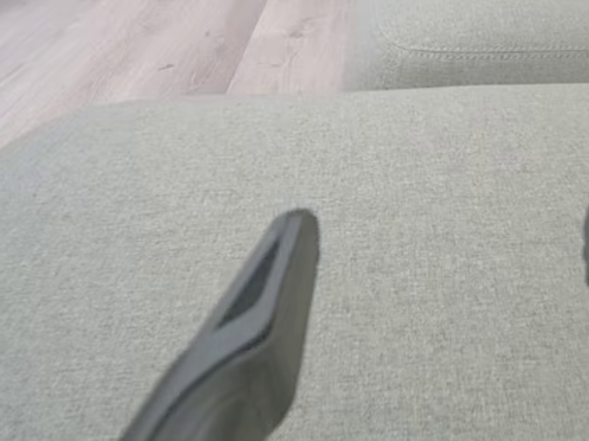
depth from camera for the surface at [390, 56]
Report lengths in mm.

approximately 643 mm

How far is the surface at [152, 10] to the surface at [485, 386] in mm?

approximately 1723 mm

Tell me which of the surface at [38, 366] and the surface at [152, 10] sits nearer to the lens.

the surface at [38, 366]

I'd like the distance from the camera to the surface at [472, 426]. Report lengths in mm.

approximately 228 mm

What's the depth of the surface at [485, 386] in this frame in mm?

approximately 239 mm

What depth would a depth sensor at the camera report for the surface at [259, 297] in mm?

approximately 88 mm

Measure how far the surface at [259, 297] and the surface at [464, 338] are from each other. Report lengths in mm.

approximately 186 mm

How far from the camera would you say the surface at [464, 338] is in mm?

approximately 258 mm

